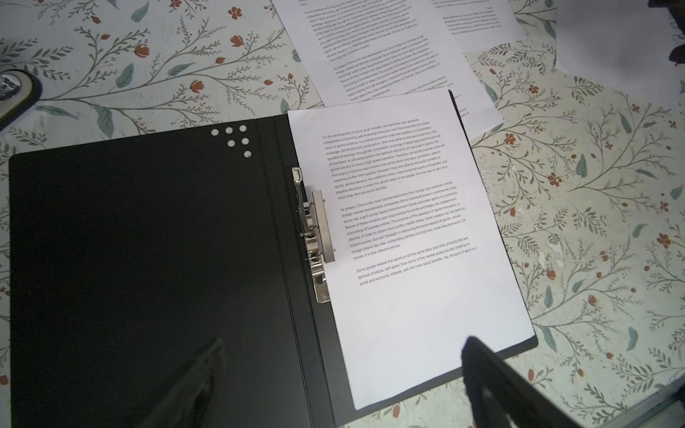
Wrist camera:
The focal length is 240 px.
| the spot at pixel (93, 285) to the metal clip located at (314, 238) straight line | 208 millimeters. |
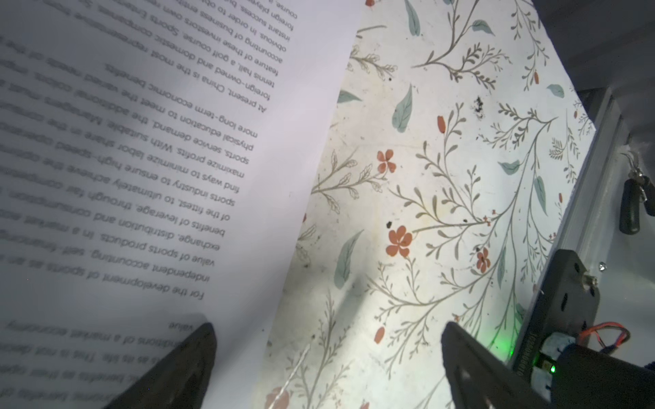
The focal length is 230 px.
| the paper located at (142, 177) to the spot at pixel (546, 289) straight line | 289 millimeters. |
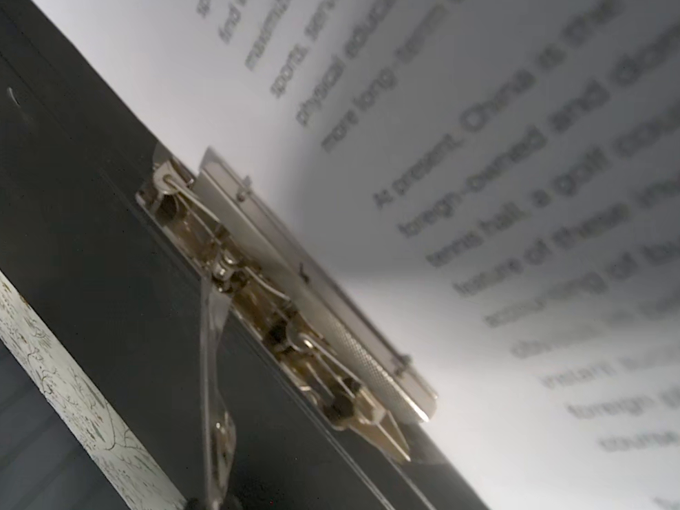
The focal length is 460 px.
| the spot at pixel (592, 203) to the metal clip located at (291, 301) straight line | 62 millimeters. |
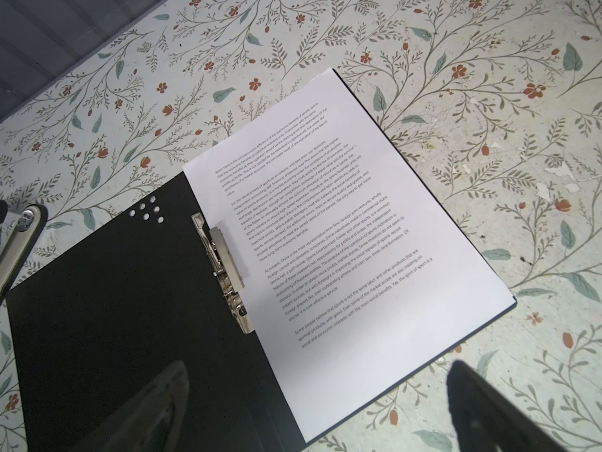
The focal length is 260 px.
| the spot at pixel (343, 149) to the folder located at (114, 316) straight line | 310 millimeters. |
